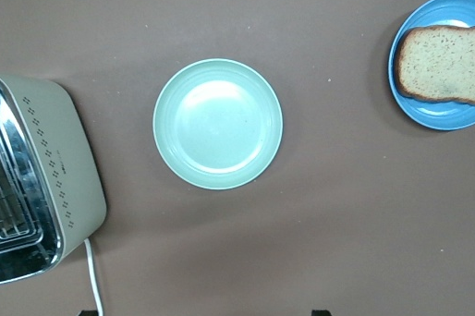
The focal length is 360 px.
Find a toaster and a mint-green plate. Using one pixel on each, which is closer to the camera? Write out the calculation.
Toaster: pixel (11, 127), depth ≈ 39.2 cm
Mint-green plate: pixel (217, 120), depth ≈ 56.5 cm
Compare the depths: 39.2 < 56.5
Answer: toaster
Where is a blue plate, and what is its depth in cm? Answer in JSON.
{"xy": [465, 9], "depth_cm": 53.4}
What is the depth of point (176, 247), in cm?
61.1
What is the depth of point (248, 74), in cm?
53.9
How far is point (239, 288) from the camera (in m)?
0.627
